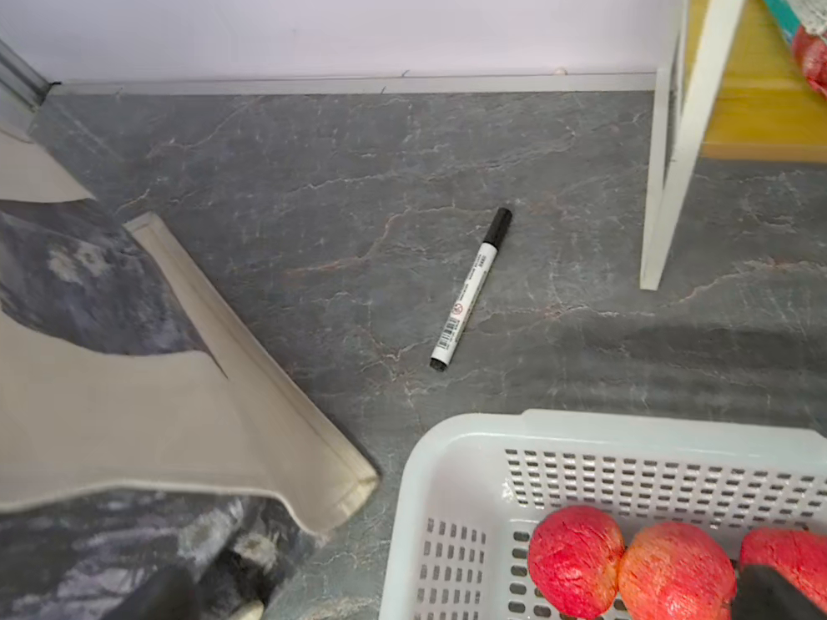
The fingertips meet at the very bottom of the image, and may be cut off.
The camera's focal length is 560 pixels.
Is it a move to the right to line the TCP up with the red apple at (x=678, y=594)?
Yes.
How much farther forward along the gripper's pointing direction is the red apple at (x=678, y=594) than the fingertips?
12.1 centimeters.
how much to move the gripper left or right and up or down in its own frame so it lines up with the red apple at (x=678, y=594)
10.9 centimeters to the right; 17.1 centimeters down.
